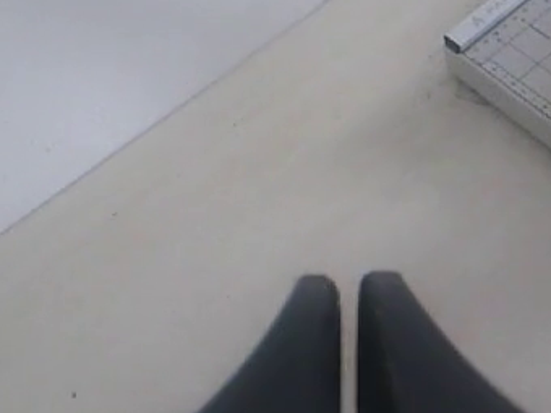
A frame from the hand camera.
(1) Seen from the camera, which is farther off, the spot at (303, 339) or the spot at (135, 182)?
Solution: spot at (135, 182)
(2) Seen from the camera, which is farther off, the spot at (504, 297) or the spot at (336, 31)?
Solution: spot at (336, 31)
(3) Depth to the spot at (209, 271), please. Give it in metres. Digits only.
Solution: 0.599
(4) What distance is the spot at (255, 72) from the camera at in metres? Digits only.
Solution: 0.682
(5) What distance separates the spot at (151, 203) from the camera in metres? Digits only.
Solution: 0.645
(6) Now find how far the spot at (255, 72) is from the spot at (504, 297). Give it in metres. Digits only.
Solution: 0.296
(7) How far is the spot at (135, 182) from the spot at (151, 203) in metres? Digits only.
Solution: 0.028
